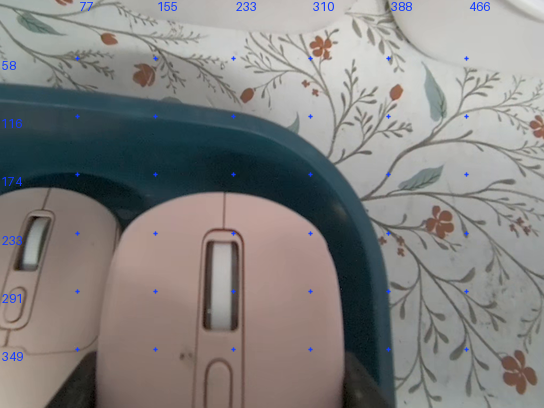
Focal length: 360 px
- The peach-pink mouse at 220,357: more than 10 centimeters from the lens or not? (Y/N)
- N
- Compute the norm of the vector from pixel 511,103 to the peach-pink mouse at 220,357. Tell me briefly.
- ~23.2 centimeters
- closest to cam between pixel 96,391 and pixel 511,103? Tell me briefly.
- Pixel 96,391, I think.
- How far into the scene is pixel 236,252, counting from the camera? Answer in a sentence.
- The camera is 9.3 centimeters from pixel 236,252.
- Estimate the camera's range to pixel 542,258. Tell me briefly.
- Roughly 22.4 centimeters from the viewpoint.
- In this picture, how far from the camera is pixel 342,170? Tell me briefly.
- Maybe 19.5 centimeters.
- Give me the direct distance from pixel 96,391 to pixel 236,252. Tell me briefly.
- Looks like 4.4 centimeters.
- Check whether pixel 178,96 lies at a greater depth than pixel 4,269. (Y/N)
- Y
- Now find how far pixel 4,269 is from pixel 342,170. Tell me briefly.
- approx 15.5 centimeters
